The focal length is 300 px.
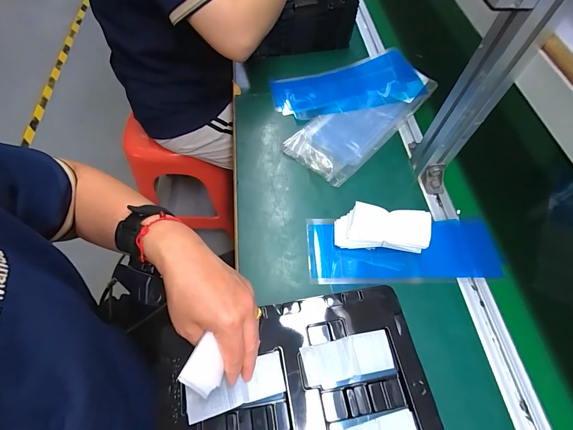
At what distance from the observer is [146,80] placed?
65.0 centimetres

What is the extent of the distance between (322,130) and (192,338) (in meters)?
0.388

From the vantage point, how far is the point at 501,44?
308 millimetres

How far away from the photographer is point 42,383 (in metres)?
0.202

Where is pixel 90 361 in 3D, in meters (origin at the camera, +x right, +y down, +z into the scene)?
(-0.165, 0.124, 0.250)

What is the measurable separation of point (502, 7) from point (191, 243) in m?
0.359

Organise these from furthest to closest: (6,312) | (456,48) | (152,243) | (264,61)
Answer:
1. (456,48)
2. (264,61)
3. (152,243)
4. (6,312)

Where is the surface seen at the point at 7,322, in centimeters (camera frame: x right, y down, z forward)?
(-18.4, 7.1, 19.7)

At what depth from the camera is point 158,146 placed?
813 millimetres

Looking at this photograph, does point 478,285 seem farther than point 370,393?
Yes

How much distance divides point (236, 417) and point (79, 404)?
142mm

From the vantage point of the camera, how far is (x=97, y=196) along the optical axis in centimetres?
33.2

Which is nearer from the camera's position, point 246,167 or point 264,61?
point 246,167

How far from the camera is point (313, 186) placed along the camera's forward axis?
47.4cm

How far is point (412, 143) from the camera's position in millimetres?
514

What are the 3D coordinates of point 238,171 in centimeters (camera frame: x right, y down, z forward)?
(-7.9, -7.0, 48.6)

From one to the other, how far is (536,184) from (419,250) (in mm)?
459

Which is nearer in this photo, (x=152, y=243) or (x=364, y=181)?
(x=152, y=243)

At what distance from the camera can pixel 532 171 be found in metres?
0.644

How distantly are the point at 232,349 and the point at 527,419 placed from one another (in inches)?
13.49

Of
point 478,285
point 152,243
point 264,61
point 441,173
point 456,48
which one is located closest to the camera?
point 152,243

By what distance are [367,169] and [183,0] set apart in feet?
1.256

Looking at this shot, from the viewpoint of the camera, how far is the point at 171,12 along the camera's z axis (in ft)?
1.558
